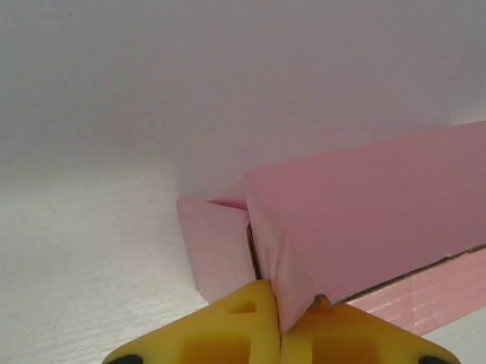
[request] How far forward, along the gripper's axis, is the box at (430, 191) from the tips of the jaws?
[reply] 1.0 cm forward.
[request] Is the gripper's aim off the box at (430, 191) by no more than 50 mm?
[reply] yes
